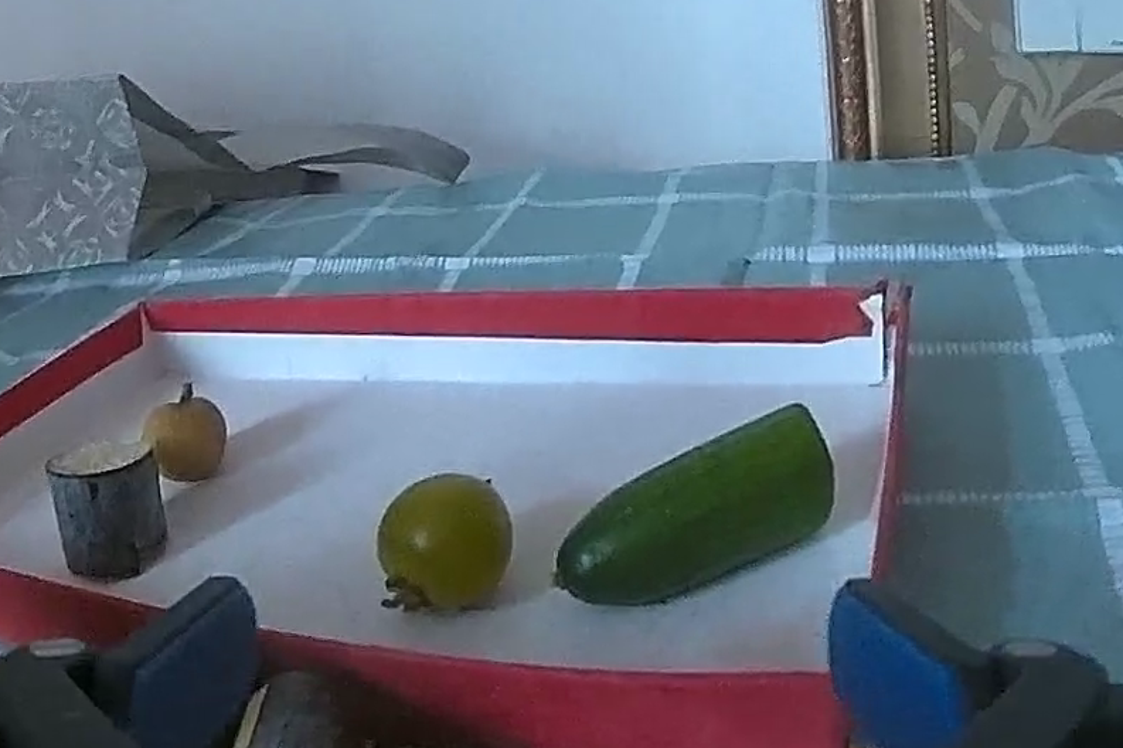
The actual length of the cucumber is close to 8 cm.
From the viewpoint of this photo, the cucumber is 26 cm away.
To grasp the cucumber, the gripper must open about 3 cm.
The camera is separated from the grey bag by 60 cm.
